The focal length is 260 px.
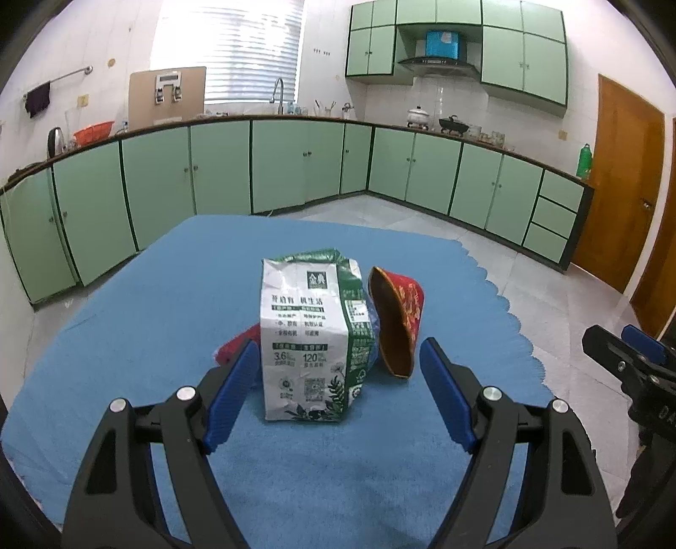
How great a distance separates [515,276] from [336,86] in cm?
255.8

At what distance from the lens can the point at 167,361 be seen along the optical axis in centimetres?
19.1

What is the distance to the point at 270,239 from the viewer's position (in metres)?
0.408

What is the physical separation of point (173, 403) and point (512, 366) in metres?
0.272

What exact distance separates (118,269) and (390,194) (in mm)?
2395

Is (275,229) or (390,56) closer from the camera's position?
(275,229)

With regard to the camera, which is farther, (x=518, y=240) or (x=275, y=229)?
(x=518, y=240)

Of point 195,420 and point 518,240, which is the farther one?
point 518,240

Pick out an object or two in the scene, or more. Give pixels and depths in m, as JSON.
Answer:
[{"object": "red paper bowl", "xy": [399, 321], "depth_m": 0.188}, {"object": "blue cloth", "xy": [169, 296], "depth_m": 0.268}]

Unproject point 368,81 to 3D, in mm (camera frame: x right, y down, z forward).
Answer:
(313, -2306, 2404)

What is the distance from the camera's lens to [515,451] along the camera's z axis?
13.4cm

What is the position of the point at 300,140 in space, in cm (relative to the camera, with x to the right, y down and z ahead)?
(-30.8, -103.0, 174.4)

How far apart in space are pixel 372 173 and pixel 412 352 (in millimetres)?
2588

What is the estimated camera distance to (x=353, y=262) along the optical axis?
0.192m

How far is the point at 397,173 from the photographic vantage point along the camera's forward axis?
232.3 centimetres

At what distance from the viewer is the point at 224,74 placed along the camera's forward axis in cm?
143.7

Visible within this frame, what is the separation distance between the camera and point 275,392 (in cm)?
15.0

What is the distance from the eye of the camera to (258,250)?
0.376m
